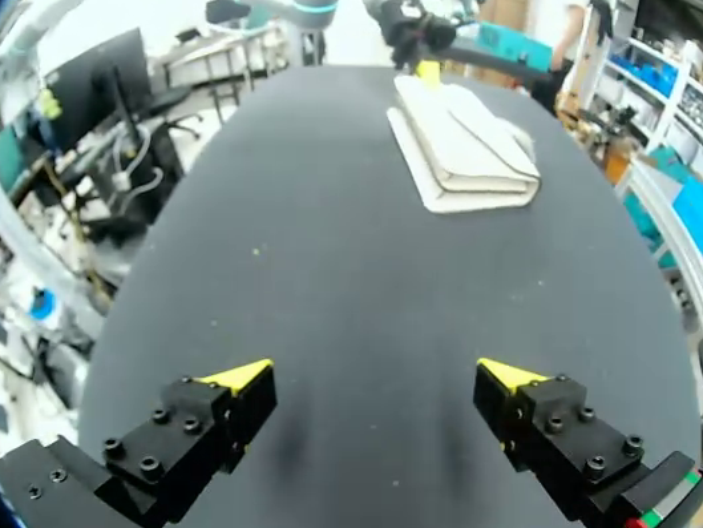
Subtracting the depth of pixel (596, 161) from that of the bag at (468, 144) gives -1.317 m.
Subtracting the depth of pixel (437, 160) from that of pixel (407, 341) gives -0.041 m.
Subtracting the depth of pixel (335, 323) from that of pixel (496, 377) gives -0.118 m.
